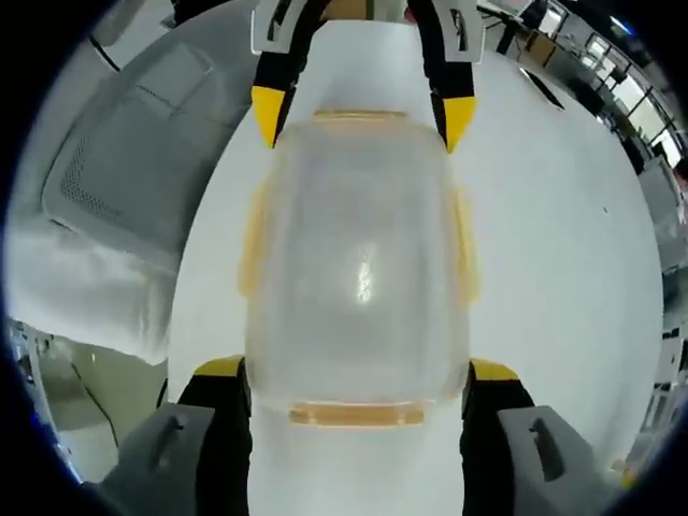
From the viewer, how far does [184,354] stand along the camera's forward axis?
156 mm

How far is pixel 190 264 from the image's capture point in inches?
6.97

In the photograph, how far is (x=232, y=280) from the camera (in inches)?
6.82

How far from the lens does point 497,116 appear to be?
227 mm

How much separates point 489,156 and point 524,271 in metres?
0.133

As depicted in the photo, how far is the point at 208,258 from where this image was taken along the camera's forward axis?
178 millimetres

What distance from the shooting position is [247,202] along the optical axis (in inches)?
7.52

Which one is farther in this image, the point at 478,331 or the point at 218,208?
the point at 218,208

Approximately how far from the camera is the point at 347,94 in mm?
229

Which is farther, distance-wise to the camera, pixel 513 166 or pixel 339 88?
pixel 339 88

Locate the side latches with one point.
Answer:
(254, 252)

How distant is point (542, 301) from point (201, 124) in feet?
1.502

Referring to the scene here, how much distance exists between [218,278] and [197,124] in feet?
0.752

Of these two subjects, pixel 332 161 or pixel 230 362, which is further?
pixel 332 161

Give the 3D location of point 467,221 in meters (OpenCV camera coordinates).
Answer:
(0.102, -0.036, 0.184)

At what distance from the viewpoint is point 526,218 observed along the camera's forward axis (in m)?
0.186

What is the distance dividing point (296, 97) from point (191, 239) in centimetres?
21.3

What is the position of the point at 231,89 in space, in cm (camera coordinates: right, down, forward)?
(-17.4, -24.7, 22.2)
